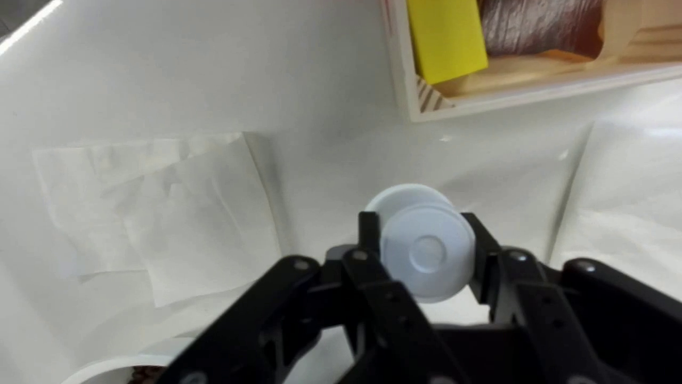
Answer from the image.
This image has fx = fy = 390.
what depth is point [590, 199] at It's roughly 21.9 centimeters from the lens.
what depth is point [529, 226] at It's roughly 23.4 centimeters from the lens.
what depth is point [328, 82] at It's roughly 21.5 centimeters from the lens.
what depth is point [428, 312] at It's roughly 25.4 centimeters from the lens.
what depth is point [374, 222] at It's roughly 15.2 centimeters from the lens.
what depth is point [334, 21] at It's roughly 20.5 centimeters from the lens.
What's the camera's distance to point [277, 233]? It's about 24.2 centimeters away.
